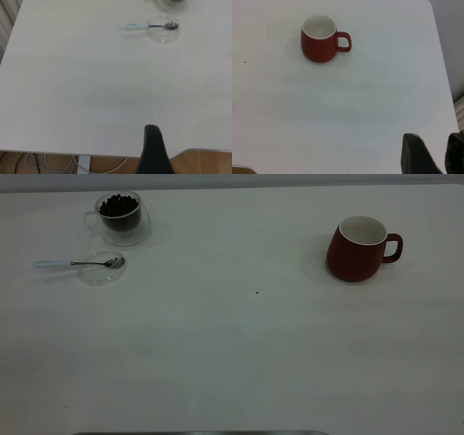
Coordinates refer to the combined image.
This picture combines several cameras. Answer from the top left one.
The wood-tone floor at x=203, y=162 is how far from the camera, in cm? Approximately 119.1 centimetres.
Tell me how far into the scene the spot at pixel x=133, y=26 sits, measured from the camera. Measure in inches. Around 22.5 inches.
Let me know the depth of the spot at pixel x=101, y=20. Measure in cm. That's 59.5 centimetres.
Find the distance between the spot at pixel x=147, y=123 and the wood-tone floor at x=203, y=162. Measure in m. Around 0.882 metres.
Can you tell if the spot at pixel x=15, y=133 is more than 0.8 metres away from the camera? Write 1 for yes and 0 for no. 0
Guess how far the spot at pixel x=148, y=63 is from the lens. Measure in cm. It's roughly 53.5 centimetres from the lens.
